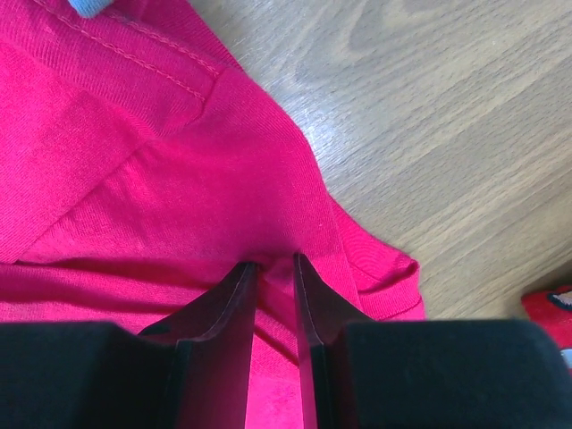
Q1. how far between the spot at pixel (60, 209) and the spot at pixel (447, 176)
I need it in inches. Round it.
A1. 6

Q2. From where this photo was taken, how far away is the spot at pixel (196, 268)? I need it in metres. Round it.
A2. 0.15

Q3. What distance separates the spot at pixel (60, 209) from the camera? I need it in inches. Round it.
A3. 5

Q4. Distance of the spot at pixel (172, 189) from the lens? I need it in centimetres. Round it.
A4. 14

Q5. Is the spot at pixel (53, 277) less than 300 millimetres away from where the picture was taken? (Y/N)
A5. Y

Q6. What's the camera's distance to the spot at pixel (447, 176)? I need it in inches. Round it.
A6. 6

